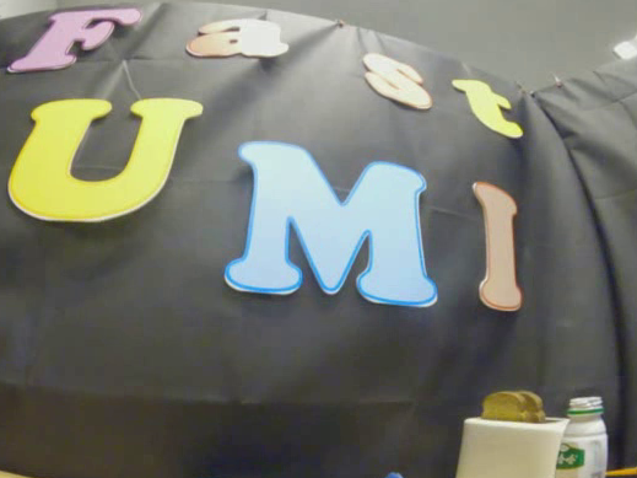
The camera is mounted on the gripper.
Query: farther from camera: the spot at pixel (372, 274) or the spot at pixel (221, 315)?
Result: The spot at pixel (372, 274).
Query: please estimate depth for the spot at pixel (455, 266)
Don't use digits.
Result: Seven hundred eighty-six millimetres.
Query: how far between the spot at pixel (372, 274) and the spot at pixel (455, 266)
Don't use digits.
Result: Two hundred eight millimetres.
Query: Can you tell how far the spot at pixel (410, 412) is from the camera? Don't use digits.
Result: Six hundred twenty-one millimetres.
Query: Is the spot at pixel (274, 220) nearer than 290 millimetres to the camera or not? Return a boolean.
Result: False
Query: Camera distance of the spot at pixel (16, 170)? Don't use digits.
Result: Five hundred seventy-five millimetres.
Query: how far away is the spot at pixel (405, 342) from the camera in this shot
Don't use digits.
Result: Six hundred seventy-three millimetres.
